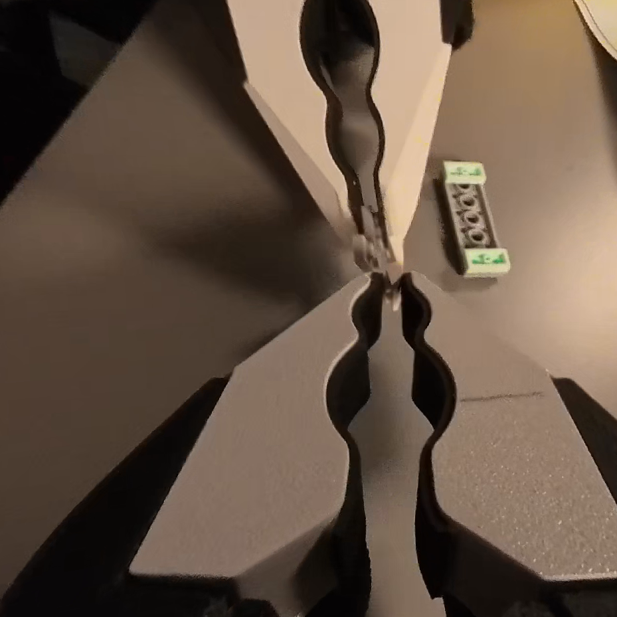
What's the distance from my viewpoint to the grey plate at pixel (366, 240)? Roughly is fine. About 155 mm from the camera.
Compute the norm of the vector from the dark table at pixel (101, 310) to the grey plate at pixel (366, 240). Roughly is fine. Roughly 84 mm in a straight line.
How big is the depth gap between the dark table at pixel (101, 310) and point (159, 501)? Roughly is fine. It's 97 mm farther away.
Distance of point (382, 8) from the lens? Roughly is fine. Around 152 mm.
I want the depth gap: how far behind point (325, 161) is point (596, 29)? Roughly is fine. Point (596, 29) is 99 mm farther back.
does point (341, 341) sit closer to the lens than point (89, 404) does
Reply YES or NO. YES
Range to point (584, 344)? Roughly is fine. I'd estimate 176 mm.
